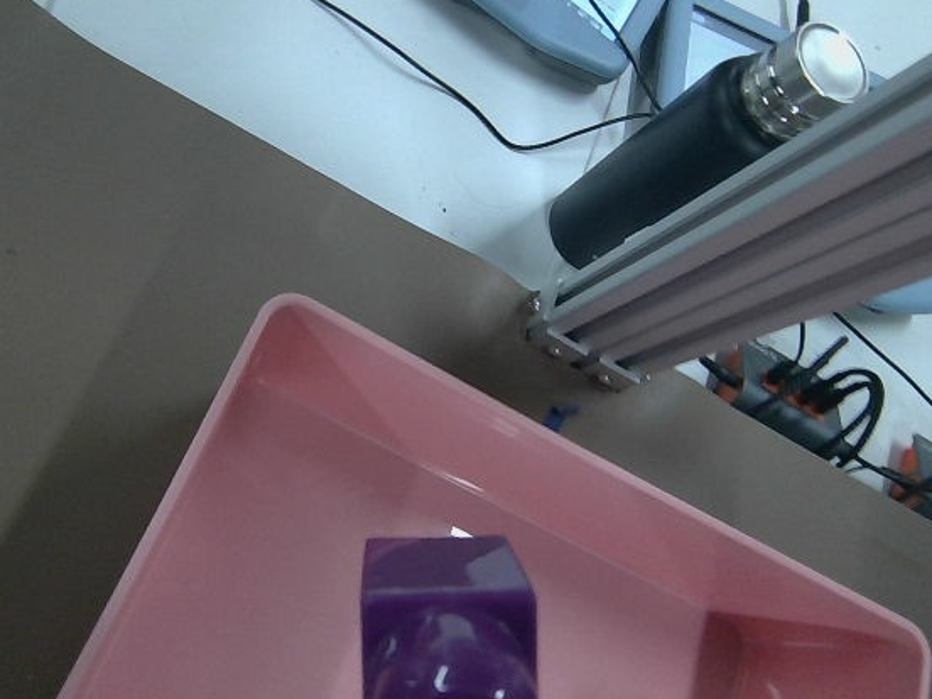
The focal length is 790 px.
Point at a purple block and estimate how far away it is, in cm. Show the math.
Pixel: (449, 625)
Edge pixels: (363, 636), (536, 633)
Size in the image = √((536 - 363)² + (636 - 633)²) = 173 px
Actual size ≈ 3.2 cm
Depth = focal length × actual size / size in the image = 790 × 3.2 / 173 = 14.6 cm
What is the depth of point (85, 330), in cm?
36.8
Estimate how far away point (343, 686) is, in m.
0.359
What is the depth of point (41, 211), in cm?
37.5
